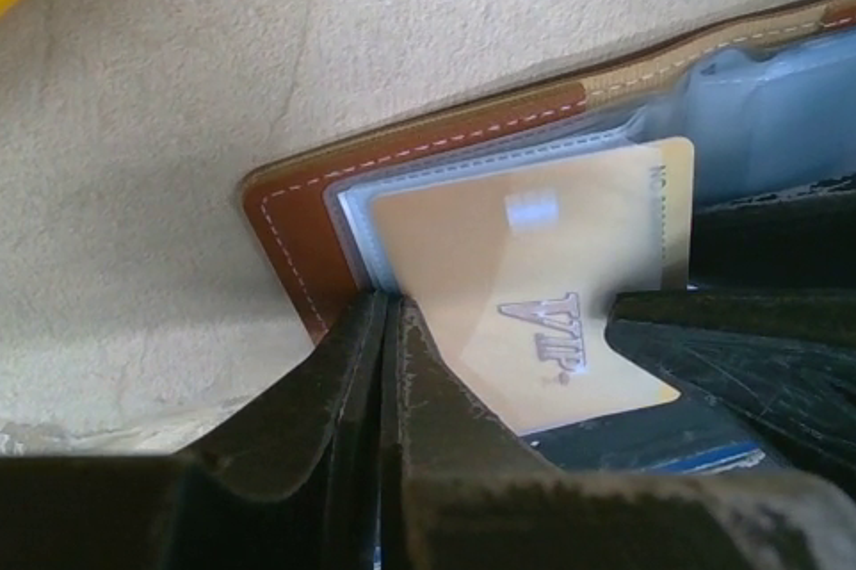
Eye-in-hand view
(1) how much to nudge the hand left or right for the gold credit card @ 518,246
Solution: 0.024m right
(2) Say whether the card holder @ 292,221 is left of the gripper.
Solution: yep
